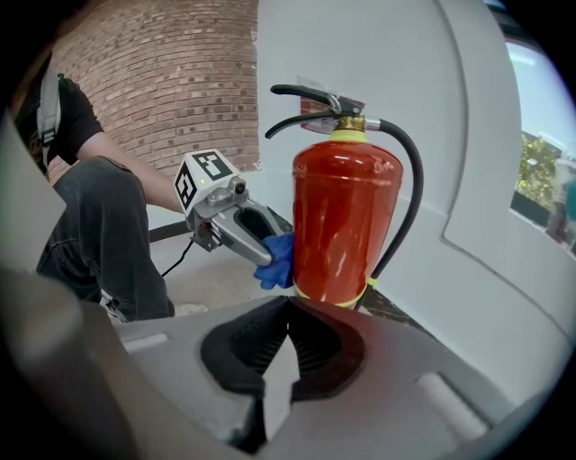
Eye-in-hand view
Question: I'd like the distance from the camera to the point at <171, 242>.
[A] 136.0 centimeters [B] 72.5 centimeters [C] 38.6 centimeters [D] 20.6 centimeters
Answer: [B] 72.5 centimeters

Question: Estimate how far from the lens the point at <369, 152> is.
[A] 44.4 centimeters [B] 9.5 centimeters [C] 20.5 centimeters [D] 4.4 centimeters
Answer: [B] 9.5 centimeters

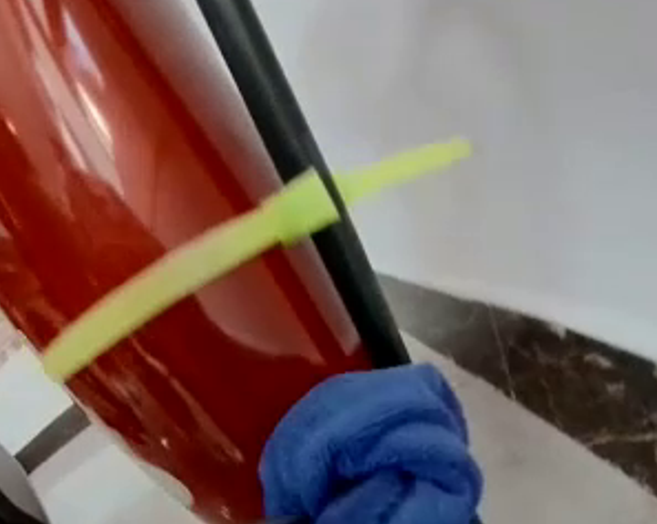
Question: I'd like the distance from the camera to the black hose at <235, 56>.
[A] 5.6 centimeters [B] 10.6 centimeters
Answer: [B] 10.6 centimeters

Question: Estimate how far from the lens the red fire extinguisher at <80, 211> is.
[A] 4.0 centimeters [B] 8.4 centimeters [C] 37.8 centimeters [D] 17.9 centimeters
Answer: [B] 8.4 centimeters

